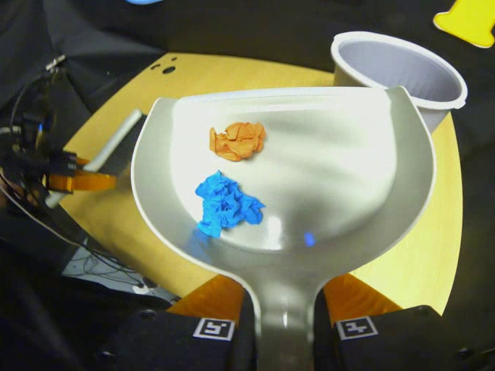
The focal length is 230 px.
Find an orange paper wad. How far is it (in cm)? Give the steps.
Pixel: (237, 141)
Edges: (209, 142), (263, 142)
Apparent span = 263 - 209 = 54 px
Real span ≈ 4.3 cm
Depth = focal length × real span / apparent span = 230 × 4.3 / 54 = 18.3 cm
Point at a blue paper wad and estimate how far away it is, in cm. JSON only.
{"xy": [226, 205], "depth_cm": 15.7}
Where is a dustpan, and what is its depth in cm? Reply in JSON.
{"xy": [324, 184], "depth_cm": 16.5}
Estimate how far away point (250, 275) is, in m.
0.110
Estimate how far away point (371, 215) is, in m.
0.147
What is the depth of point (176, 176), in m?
0.167
